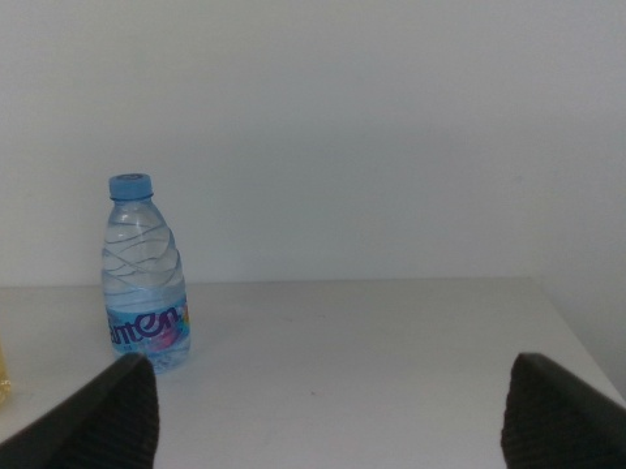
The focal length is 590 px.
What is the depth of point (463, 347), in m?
0.515
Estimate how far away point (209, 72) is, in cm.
58.9
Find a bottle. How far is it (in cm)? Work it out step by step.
Location: (144, 292)
Opposite edges: (102, 278), (181, 269)
Apparent size = √((181 − 102)² + (278 − 269)²) = 80 px
Real size ≈ 6.2 cm
Distance = focal length × real size ÷ apparent size = 590 × 6.2 ÷ 80 = 45.7 cm
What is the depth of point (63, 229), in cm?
65.9
